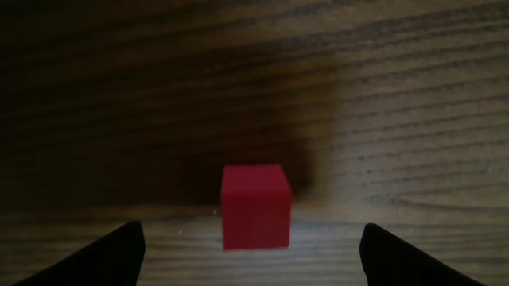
How far off is the red cube located at (254, 207) from the fingertips in each gripper direction?
right 2 millimeters, up 13 millimeters and forward 3 millimeters
